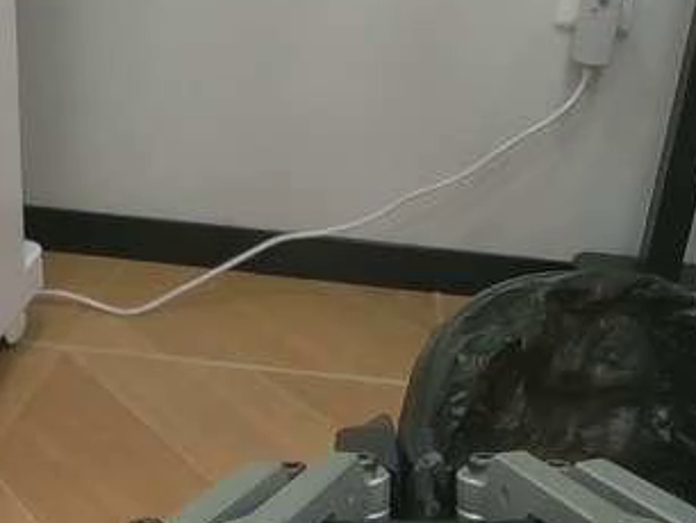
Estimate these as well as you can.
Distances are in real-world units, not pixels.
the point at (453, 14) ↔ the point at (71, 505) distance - 651mm
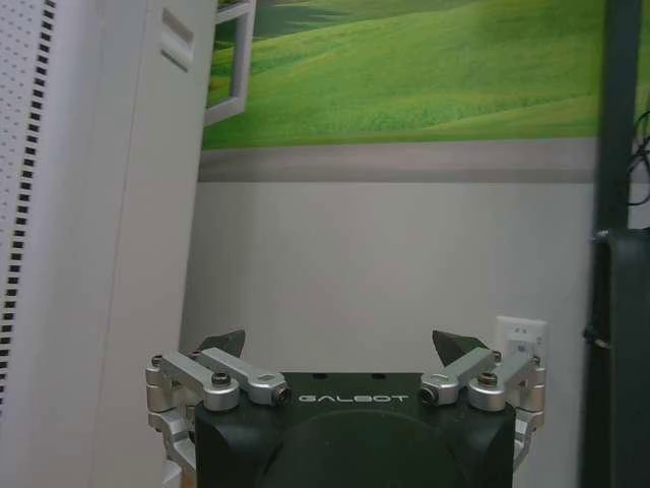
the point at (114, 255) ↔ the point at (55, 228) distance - 93mm
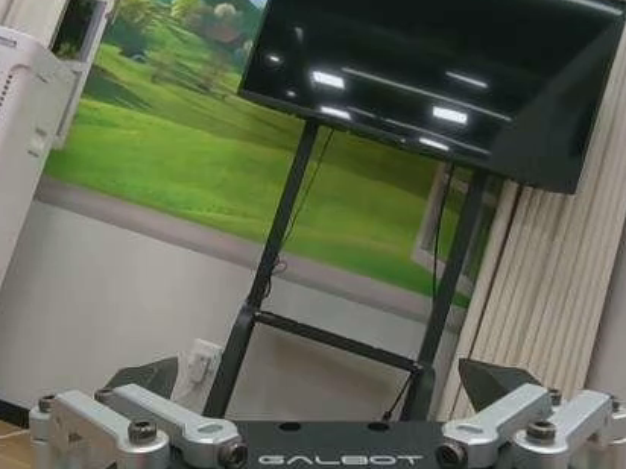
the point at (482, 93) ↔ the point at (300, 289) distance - 767mm
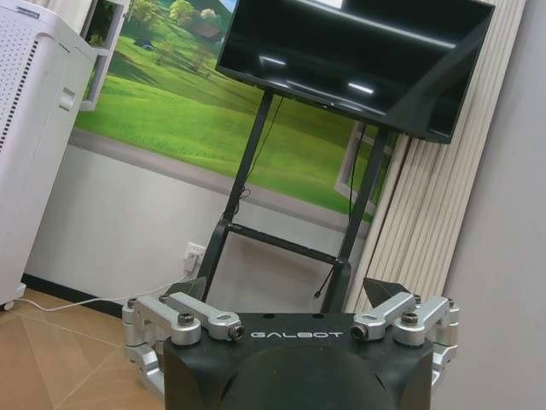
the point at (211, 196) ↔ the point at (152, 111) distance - 471mm
